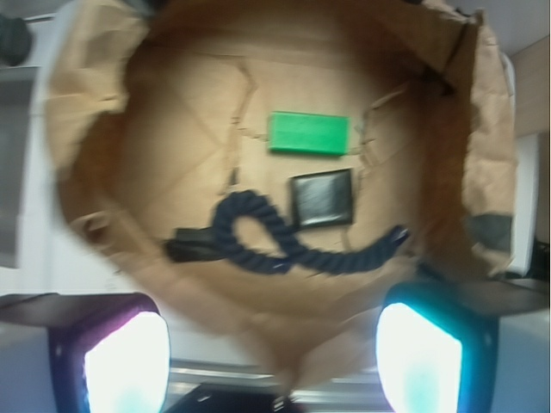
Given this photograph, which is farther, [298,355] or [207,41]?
[207,41]

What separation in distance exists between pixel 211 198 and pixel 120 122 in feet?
0.300

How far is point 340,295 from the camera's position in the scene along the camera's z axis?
20.5cm

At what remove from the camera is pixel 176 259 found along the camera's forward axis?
0.697ft

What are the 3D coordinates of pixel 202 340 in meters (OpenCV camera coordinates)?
(-0.046, 0.102, 0.220)

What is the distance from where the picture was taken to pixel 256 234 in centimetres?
22.2

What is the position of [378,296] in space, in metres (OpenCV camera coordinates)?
(0.080, 0.059, 0.193)

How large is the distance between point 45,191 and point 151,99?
0.369ft

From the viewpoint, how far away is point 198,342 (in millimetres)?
220

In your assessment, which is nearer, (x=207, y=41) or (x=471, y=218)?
(x=471, y=218)

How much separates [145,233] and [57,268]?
79mm

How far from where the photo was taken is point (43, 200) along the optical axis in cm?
21.6

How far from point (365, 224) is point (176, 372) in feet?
0.625

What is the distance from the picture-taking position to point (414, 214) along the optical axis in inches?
8.85

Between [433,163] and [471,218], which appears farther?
[433,163]

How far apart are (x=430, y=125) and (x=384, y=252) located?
108 mm

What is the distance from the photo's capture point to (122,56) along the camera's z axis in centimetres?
13.0

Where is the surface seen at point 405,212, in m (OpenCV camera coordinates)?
(0.115, 0.002, 0.225)

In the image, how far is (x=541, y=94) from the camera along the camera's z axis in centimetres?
19.3

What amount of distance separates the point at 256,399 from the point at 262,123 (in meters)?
0.214

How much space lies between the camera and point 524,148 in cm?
22.9
